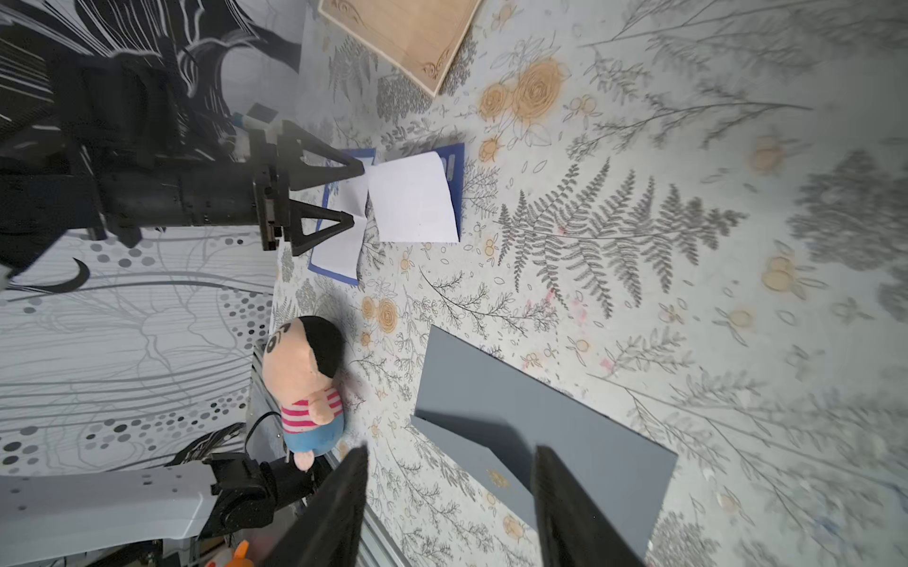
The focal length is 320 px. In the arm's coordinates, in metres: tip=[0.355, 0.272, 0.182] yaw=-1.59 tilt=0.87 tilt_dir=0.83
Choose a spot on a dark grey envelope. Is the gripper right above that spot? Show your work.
Dark grey envelope: at (487, 412)
Where the gripper would land: (610, 376)
Error right in the picture ≈ -0.105 m
Error up in the picture ≈ -0.045 m
Picture right, in the arm's axes = (cos(yaw), sin(yaw)) = (cos(-1.59), sin(-1.59)) = (-0.019, -1.000)
Picture up, in the arm's axes = (-sin(yaw), cos(yaw)) = (1.000, -0.019)
Move = error right × picture right + error up × picture up = -0.105 × (-0.019, -1.000) + (-0.045) × (1.000, -0.019) = (-0.043, 0.106) m
Target = tip + move = (0.355, 0.272) + (-0.043, 0.106) = (0.312, 0.378) m
Length of the move = √((-0.043)² + 0.106²) = 0.114 m
Lined up (within 0.02 m)? 0.114 ≥ 0.02, so no
